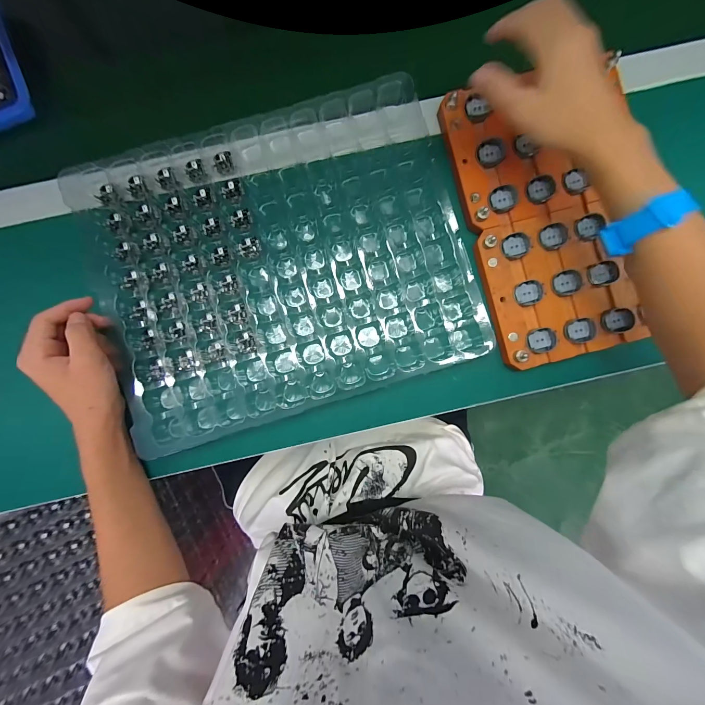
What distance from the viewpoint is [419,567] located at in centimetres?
24.6

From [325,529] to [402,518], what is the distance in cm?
8.2

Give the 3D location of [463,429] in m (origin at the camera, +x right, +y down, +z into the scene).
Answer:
(0.183, 0.127, 0.501)

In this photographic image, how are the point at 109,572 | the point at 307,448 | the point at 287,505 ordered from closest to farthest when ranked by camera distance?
the point at 109,572
the point at 287,505
the point at 307,448

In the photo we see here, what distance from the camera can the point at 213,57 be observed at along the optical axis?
1072 millimetres

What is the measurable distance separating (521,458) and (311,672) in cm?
104.8

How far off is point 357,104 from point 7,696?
855 mm

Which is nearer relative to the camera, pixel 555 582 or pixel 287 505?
pixel 555 582

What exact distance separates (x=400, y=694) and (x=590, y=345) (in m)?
0.33

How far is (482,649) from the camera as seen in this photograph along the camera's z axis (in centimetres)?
17.8

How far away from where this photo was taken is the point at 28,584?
0.42 metres

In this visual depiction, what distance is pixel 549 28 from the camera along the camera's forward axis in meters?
0.23

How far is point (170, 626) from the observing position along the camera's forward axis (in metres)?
0.27

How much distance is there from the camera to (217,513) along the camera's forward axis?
63.9 cm

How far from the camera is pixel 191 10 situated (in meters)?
0.97

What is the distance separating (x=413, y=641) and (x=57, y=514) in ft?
1.67

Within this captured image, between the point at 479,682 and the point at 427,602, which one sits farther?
the point at 427,602

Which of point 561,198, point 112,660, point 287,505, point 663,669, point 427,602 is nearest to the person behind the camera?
point 663,669

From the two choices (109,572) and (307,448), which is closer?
(109,572)

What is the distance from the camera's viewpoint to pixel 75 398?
0.27m

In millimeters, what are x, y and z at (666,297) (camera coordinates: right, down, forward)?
(241, -42, 234)

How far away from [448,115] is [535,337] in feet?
0.81

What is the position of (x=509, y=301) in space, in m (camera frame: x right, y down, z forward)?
(0.162, -0.052, 0.313)
